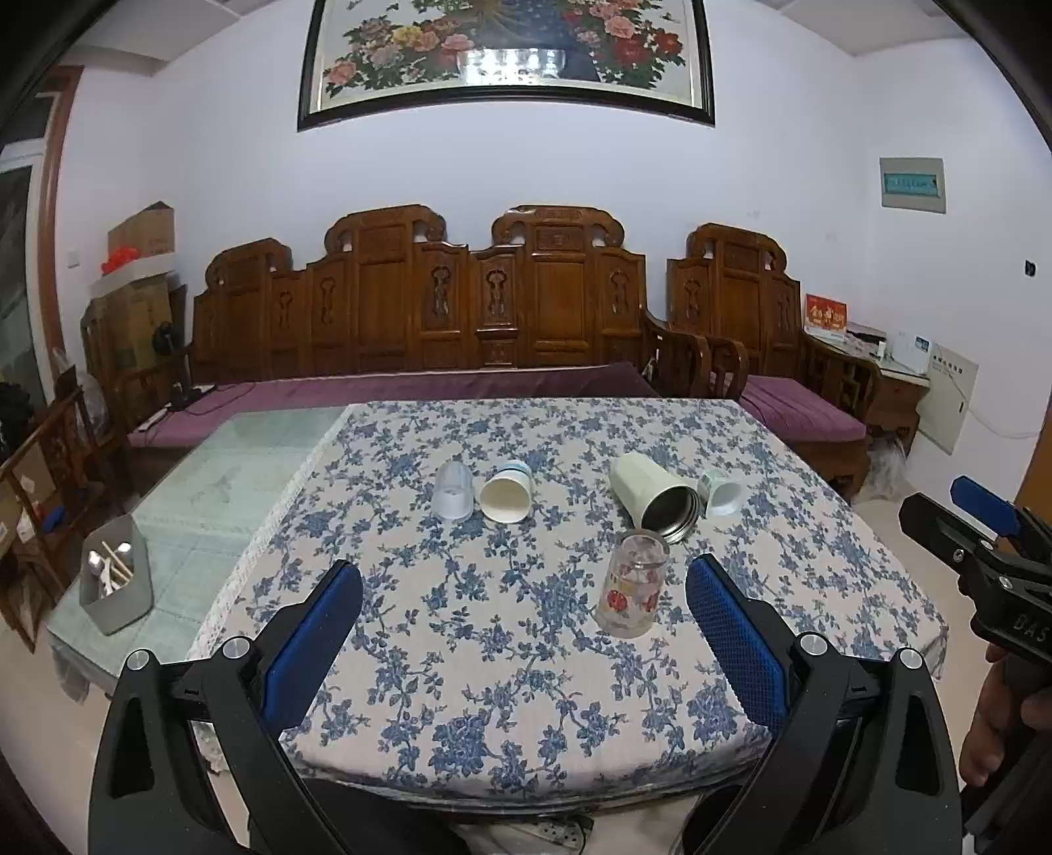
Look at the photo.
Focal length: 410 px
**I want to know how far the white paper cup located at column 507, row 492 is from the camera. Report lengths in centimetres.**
I'd say 54.0 centimetres.

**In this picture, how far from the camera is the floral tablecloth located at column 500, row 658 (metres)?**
Maybe 0.362 metres.

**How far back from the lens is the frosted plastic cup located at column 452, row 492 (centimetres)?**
It's about 53.8 centimetres away.

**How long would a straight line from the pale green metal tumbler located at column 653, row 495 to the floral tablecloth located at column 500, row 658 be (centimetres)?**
Just about 25.8 centimetres.

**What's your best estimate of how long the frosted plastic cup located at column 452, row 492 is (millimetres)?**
Somewhere around 88 millimetres.

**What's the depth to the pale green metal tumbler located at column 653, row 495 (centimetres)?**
The pale green metal tumbler located at column 653, row 495 sits about 47.1 centimetres away.

